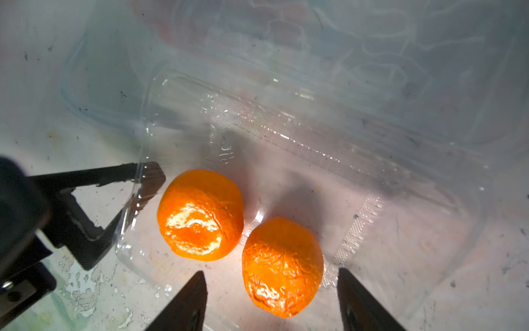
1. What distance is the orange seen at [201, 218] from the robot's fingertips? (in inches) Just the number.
2
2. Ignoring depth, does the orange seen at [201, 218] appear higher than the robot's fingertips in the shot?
yes
